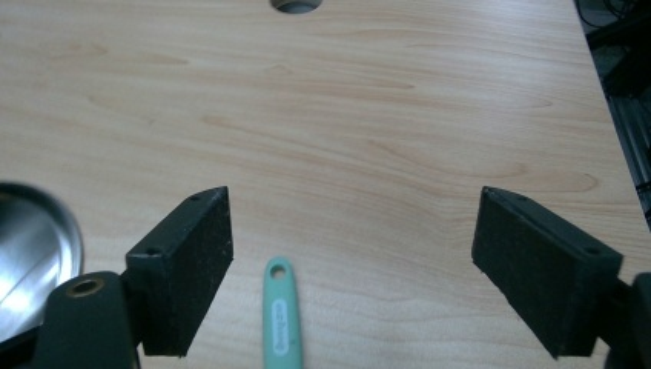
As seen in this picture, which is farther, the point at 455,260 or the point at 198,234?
the point at 455,260

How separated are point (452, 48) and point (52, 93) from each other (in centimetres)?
30.9

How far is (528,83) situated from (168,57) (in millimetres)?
279

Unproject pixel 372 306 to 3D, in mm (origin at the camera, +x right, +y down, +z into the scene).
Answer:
(24, 61, 165)

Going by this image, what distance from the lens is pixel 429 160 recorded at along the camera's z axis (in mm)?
211

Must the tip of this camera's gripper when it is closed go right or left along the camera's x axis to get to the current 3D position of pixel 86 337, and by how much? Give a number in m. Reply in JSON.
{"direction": "left", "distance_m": 0.044}

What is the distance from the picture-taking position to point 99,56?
0.268 metres

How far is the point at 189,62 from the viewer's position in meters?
0.263

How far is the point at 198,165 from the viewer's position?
21.1 centimetres

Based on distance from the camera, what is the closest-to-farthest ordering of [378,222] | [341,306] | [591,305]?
[591,305]
[341,306]
[378,222]

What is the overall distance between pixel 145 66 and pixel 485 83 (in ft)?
0.859

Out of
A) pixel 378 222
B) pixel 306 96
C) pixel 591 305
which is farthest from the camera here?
pixel 306 96

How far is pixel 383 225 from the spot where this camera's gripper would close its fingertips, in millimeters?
81

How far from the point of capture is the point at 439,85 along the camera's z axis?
0.246m

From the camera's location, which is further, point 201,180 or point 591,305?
point 201,180

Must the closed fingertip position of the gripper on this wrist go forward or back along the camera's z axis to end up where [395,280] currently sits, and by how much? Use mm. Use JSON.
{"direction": "forward", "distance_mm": 60}

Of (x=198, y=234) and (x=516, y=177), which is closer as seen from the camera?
(x=198, y=234)

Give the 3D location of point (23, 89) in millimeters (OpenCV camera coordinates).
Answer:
(-226, -71, 249)

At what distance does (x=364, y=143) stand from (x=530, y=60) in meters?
0.158

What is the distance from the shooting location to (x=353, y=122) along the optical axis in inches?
8.98

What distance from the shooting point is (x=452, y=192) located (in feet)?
0.652

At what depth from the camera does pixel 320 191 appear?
0.200 meters

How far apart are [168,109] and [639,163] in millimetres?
1364

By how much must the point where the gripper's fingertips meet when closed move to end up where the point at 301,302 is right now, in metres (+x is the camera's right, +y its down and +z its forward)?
(-0.020, 0.052, 0.055)

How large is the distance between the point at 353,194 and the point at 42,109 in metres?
0.232

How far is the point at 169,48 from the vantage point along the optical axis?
10.72 inches

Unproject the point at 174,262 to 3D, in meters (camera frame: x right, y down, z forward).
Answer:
(-0.030, 0.015, 0.065)
